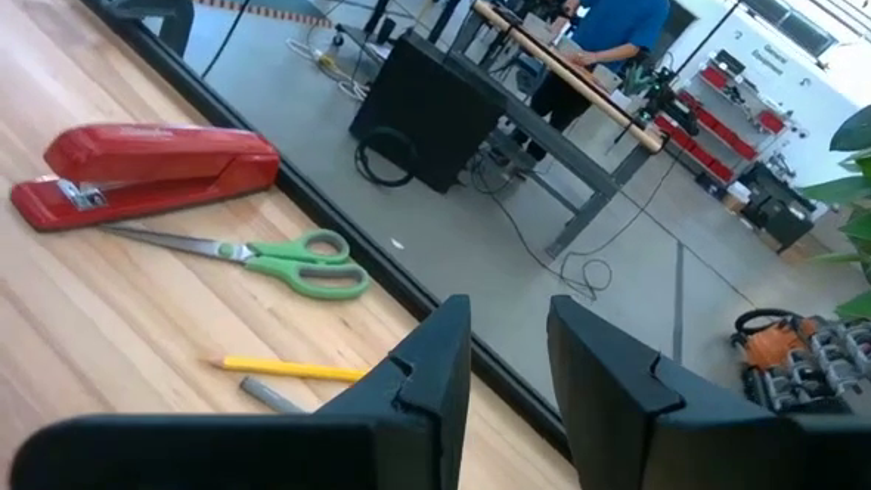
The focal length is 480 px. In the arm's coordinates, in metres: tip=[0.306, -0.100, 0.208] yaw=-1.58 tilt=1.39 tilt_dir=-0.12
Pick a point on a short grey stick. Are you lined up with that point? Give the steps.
Short grey stick: at (276, 399)
Going straight down, the gripper lands: below the picture
Error right in the picture ≈ -0.022 m
Error up in the picture ≈ 0.115 m
Picture right, in the arm's axes = (cos(yaw), sin(yaw)) = (cos(-1.58), sin(-1.58)) = (-0.009, -1.000)
Picture up, in the arm's axes = (-sin(yaw), cos(yaw)) = (1.000, -0.009)
Move = error right * picture right + error up * picture up = -0.022 * (-0.009, -1.000) + 0.115 * (1.000, -0.009) = (0.115, 0.021) m
Goal = tip + move = (0.306, -0.100) + (0.115, 0.021) = (0.421, -0.079) m
Distance to move = sqrt(0.115^2 + 0.021^2) = 0.117 m
Lined up (within 0.02 m)? 0.117 >= 0.02, so no
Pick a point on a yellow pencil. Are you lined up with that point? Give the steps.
Yellow pencil: at (295, 366)
Going straight down, the gripper lands: below the picture
Error right in the picture ≈ -0.018 m
Error up in the picture ≈ 0.142 m
Picture right, in the arm's axes = (cos(yaw), sin(yaw)) = (cos(-1.58), sin(-1.58)) = (-0.009, -1.000)
Picture up, in the arm's axes = (-sin(yaw), cos(yaw)) = (1.000, -0.009)
Move = error right * picture right + error up * picture up = -0.018 * (-0.009, -1.000) + 0.142 * (1.000, -0.009) = (0.142, 0.017) m
Goal = tip + move = (0.306, -0.100) + (0.142, 0.017) = (0.448, -0.083) m
Distance to move = sqrt(0.142^2 + 0.017^2) = 0.143 m
Lined up (within 0.02 m)? 0.143 >= 0.02, so no
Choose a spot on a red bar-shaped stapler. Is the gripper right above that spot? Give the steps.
Red bar-shaped stapler: at (146, 170)
Going straight down, the gripper lands: below the picture
Error right in the picture ≈ -0.165 m
Error up in the picture ≈ 0.216 m
Picture right, in the arm's axes = (cos(yaw), sin(yaw)) = (cos(-1.58), sin(-1.58)) = (-0.009, -1.000)
Picture up, in the arm's axes = (-sin(yaw), cos(yaw)) = (1.000, -0.009)
Move = error right * picture right + error up * picture up = -0.165 * (-0.009, -1.000) + 0.216 * (1.000, -0.009) = (0.217, 0.163) m
Goal = tip + move = (0.306, -0.100) + (0.217, 0.163) = (0.523, 0.063) m
Distance to move = sqrt(0.217^2 + 0.163^2) = 0.271 m
Lined up (within 0.02 m)? 0.271 >= 0.02, so no
